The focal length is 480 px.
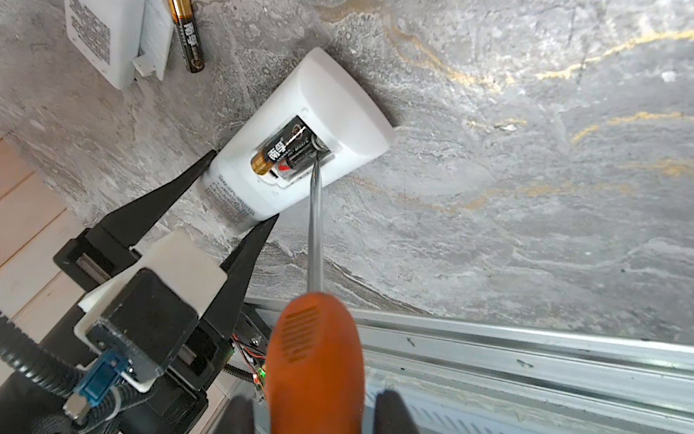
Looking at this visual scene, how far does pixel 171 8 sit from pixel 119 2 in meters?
0.026

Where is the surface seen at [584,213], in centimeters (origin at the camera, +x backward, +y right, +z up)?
(-18.4, 8.6, 0.2)

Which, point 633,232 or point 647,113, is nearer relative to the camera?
point 647,113

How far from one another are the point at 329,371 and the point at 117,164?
39.9cm

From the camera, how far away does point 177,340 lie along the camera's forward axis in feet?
0.597

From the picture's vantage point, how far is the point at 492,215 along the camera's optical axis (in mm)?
209

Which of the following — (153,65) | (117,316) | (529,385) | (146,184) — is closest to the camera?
(117,316)

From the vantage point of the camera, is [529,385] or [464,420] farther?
[464,420]

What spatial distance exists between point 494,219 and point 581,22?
0.091 m

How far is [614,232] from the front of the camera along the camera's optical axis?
18.3 cm

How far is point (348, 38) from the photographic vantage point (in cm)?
18.1

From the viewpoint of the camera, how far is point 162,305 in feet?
0.596

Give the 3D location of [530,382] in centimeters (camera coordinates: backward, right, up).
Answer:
(-28.9, 10.1, -8.4)

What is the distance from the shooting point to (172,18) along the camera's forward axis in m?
0.220

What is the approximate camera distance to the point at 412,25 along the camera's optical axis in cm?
16.3

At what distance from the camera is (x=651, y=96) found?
5.55 inches

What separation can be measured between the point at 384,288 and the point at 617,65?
191mm
